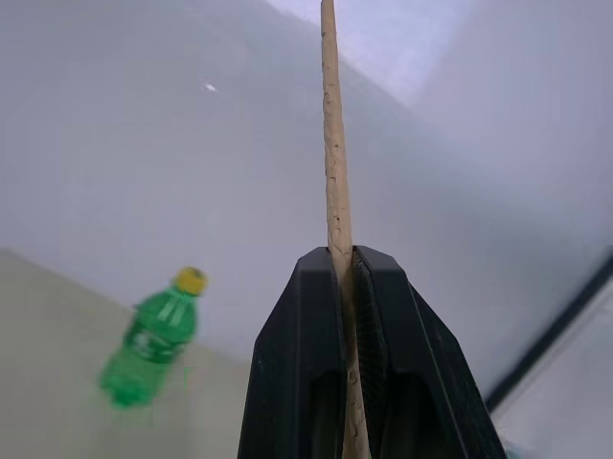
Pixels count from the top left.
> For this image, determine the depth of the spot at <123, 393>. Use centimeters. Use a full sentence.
The distance from the camera to the spot at <123, 393> is 38.8 centimetres.
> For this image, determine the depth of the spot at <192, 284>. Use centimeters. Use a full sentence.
The depth at the spot at <192, 284> is 37.6 centimetres.
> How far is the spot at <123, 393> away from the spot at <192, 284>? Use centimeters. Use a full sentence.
Measured point to point, the spot at <123, 393> and the spot at <192, 284> are 13.8 centimetres apart.
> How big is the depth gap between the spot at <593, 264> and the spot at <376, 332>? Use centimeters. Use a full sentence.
Relative to the spot at <376, 332>, the spot at <593, 264> is further back by 77.2 centimetres.
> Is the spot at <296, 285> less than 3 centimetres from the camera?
no
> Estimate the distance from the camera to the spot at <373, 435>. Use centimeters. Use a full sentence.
Seen from the camera, the spot at <373, 435> lies at a depth of 6.8 centimetres.
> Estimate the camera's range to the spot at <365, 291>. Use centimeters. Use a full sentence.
The distance from the camera to the spot at <365, 291> is 7.5 centimetres.
